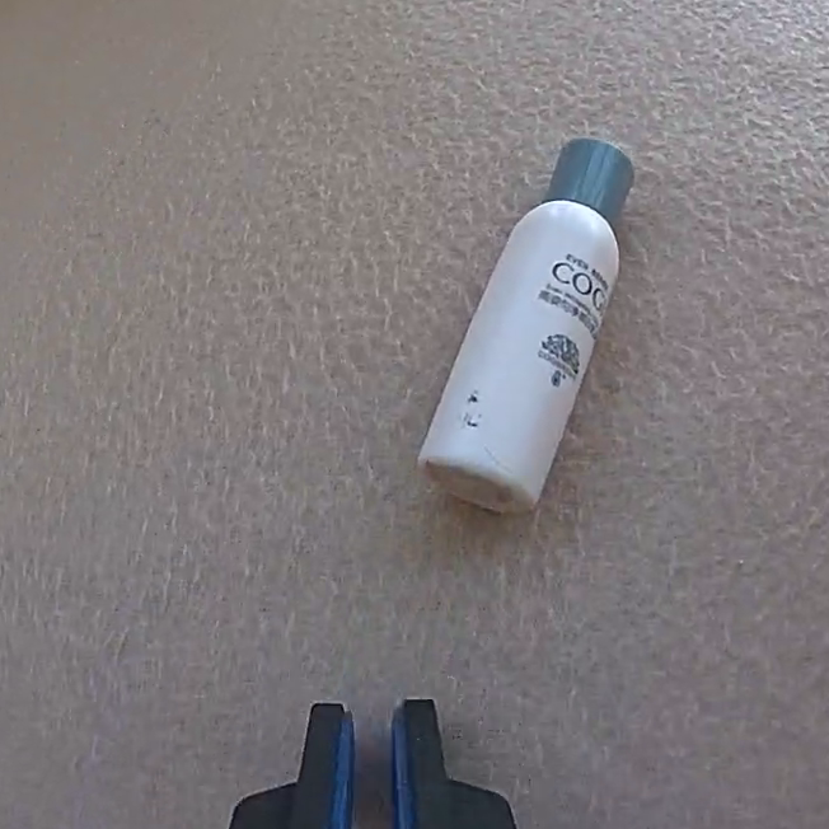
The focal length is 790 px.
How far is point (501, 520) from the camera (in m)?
0.134
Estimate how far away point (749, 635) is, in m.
0.118
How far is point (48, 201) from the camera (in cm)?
18.4
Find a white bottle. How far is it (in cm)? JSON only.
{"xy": [527, 329], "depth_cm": 12.0}
